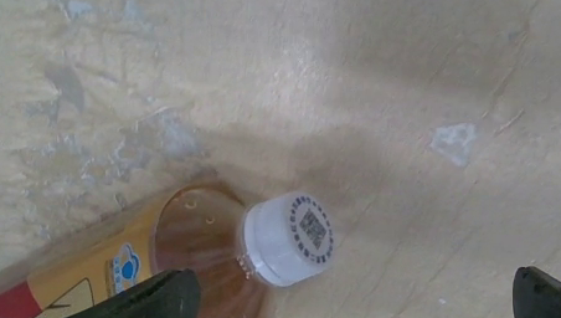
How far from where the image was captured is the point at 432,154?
18.9cm

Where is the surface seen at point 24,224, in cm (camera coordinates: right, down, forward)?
(-12.4, 3.3, 28.8)

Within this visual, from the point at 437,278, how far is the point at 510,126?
0.077 m

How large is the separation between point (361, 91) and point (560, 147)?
2.82 inches

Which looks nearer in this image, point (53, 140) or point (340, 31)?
point (340, 31)

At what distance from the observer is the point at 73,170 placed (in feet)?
0.843

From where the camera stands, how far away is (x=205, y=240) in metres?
0.196

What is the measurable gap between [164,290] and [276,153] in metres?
0.094

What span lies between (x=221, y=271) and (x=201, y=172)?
2.05 inches

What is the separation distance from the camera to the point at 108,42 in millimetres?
215

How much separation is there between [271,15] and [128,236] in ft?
0.309

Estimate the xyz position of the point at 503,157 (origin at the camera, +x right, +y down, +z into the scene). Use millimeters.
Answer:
(79, -1, 180)

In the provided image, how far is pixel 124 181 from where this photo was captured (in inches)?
9.83

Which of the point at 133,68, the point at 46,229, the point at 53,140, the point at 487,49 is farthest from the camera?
the point at 46,229

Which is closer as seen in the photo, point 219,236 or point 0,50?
point 219,236

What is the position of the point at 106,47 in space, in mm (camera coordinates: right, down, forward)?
(-63, -41, 217)

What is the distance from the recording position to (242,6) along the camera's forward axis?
189 mm

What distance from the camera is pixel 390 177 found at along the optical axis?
0.656 ft

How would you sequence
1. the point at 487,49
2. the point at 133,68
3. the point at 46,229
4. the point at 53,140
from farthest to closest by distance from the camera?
the point at 46,229 > the point at 53,140 > the point at 133,68 > the point at 487,49

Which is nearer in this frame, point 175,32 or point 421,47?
point 421,47

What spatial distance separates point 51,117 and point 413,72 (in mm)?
155

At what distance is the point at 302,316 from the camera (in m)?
0.256

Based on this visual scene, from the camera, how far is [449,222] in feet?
0.658
